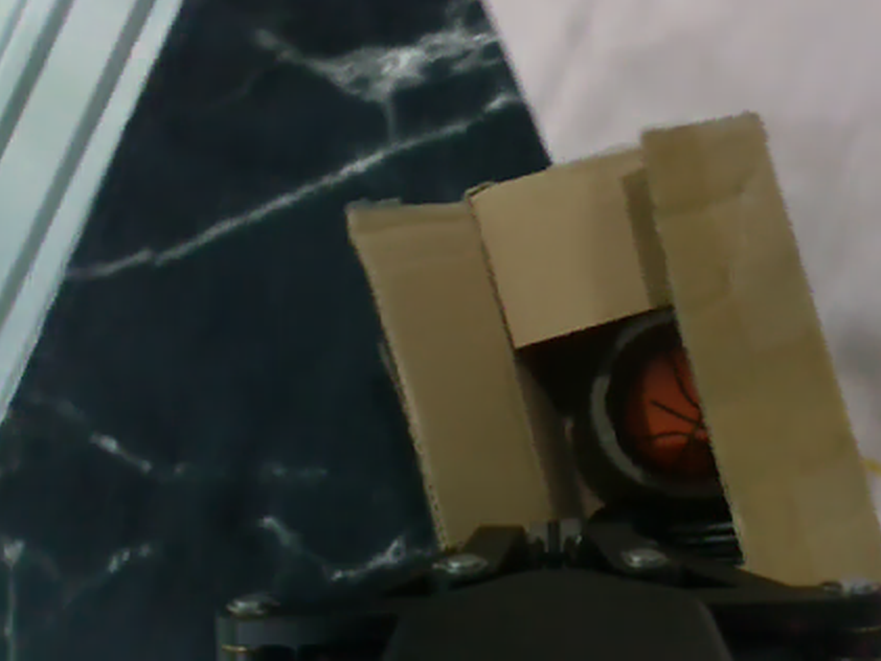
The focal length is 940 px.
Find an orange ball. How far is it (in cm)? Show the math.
Location: (664, 419)
Edges: (648, 364), (678, 477)
Span in pixels = sqrt((678 - 648)**2 + (477 - 364)**2) = 117 px
Actual span ~ 5.0 cm
Depth = focal length * actual span / span in pixels = 940 * 5.0 / 117 = 40.2 cm
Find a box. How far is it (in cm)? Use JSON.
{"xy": [641, 233], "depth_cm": 32.7}
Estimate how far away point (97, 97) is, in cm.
49.0
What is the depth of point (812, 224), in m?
0.468
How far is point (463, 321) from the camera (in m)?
0.314
